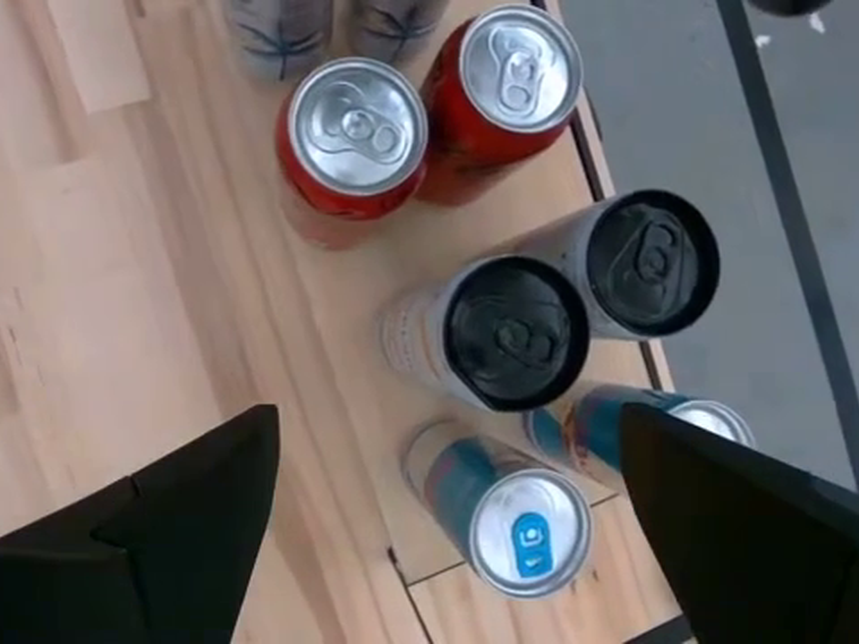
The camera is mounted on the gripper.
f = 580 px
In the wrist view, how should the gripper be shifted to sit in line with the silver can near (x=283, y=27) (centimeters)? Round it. 7cm to the left, then 9cm up
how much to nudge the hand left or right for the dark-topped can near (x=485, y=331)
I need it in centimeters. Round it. 2cm to the right
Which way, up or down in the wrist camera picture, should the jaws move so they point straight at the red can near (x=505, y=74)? up
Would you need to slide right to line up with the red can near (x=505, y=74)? yes
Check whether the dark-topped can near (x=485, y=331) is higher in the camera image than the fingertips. yes
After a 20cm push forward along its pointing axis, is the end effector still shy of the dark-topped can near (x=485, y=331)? no
